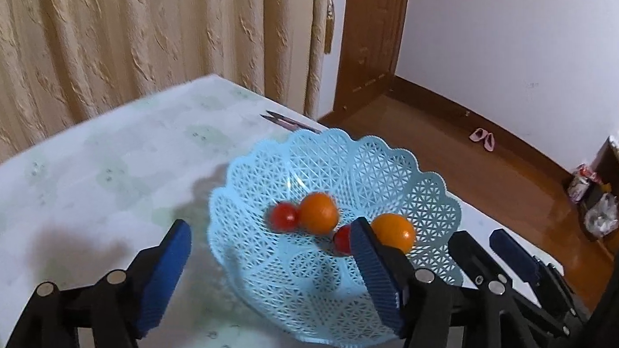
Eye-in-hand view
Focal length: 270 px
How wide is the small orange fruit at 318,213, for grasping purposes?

For the small orange fruit at 318,213, the width is 3.5 centimetres.

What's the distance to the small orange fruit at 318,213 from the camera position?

Seen from the camera, the small orange fruit at 318,213 lies at a depth of 22.0 centimetres.

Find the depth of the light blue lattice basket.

The light blue lattice basket sits 19.4 centimetres from the camera.

